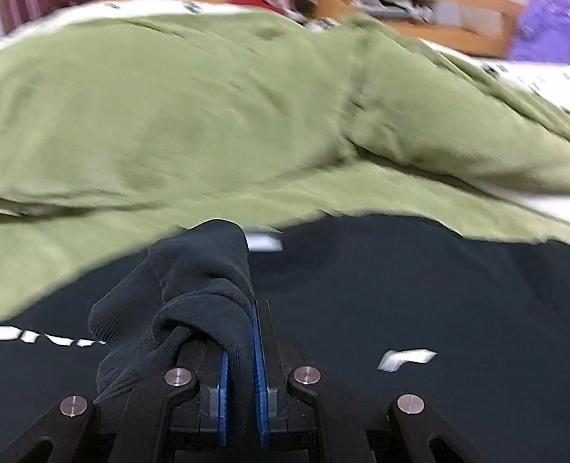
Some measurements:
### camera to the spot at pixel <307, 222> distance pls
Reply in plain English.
In camera coordinates, the spot at pixel <307, 222> has a depth of 355 mm.

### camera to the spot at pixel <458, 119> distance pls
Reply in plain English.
In camera coordinates, the spot at pixel <458, 119> has a depth of 360 mm.

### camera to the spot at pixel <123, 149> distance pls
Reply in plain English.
In camera coordinates, the spot at pixel <123, 149> has a depth of 379 mm.

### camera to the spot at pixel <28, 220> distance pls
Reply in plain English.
In camera coordinates, the spot at pixel <28, 220> has a depth of 382 mm.

